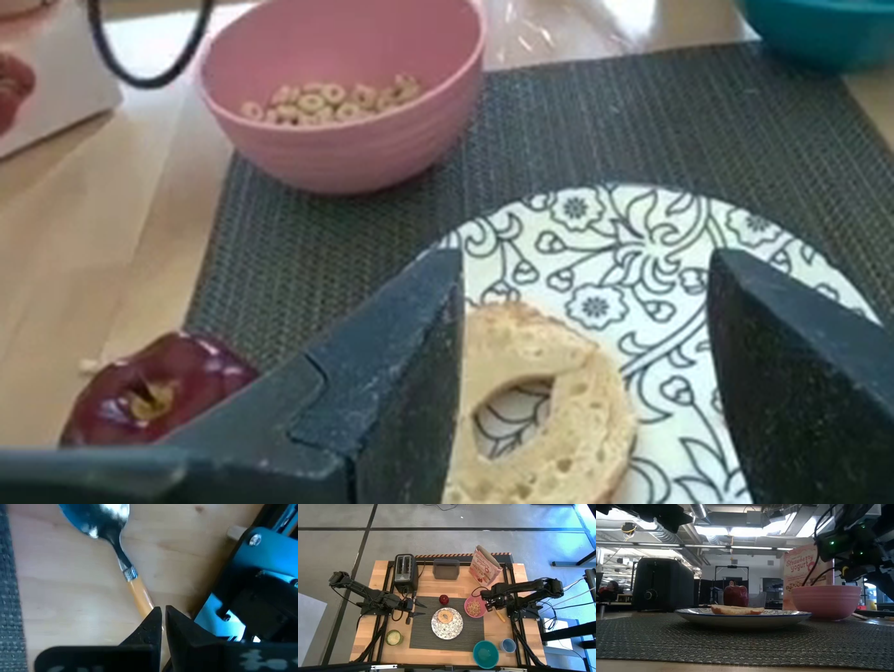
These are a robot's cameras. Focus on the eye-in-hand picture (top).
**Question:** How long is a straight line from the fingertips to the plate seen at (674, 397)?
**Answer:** 9.2 in

